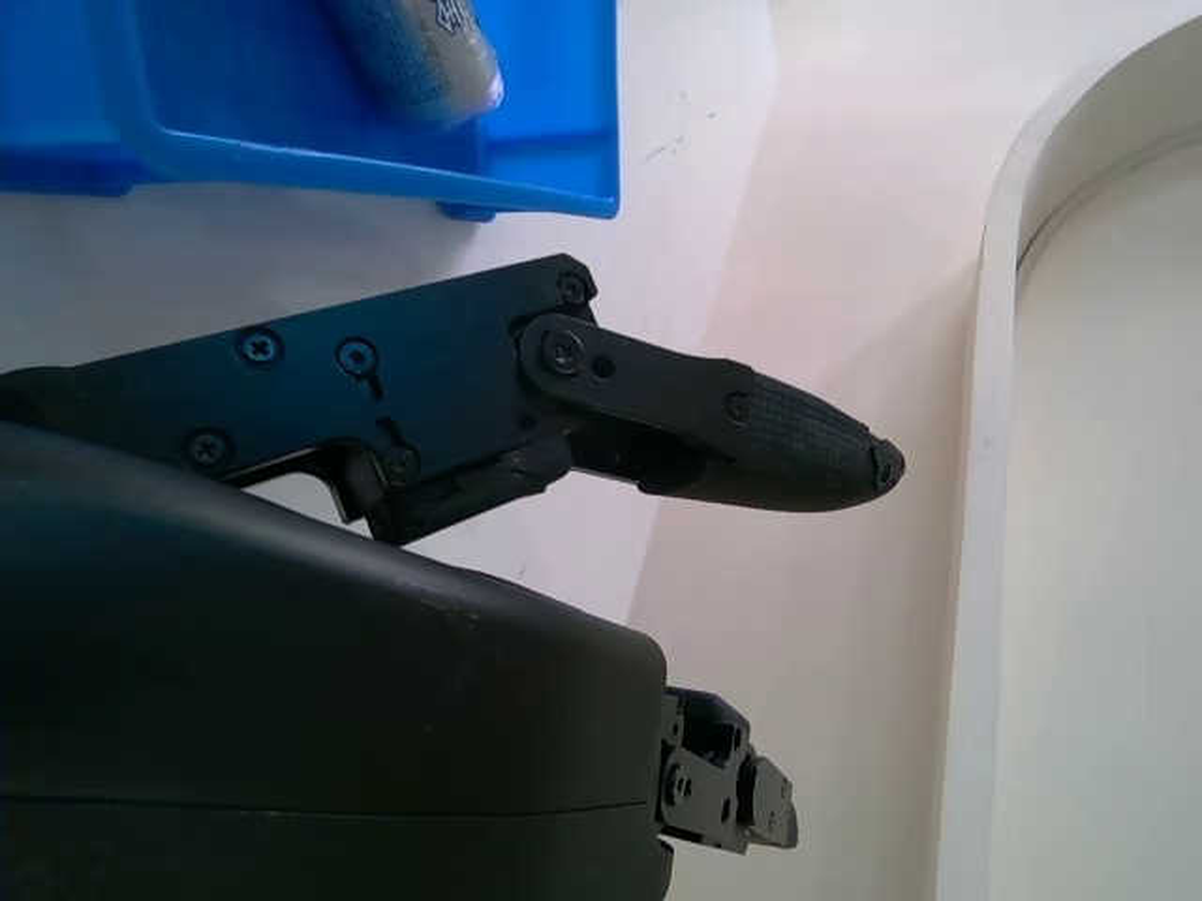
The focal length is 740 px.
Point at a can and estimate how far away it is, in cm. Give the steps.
Location: (423, 51)
Endpoints: (359, 62), (496, 62)
Span in the image = 496 - 359 = 137 px
True span ≈ 4.9 cm
Depth = focal length · true span / span in the image = 740 · 4.9 / 137 = 26.5 cm
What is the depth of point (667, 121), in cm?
58.7
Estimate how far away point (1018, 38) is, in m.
1.011
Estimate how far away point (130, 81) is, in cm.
13.5
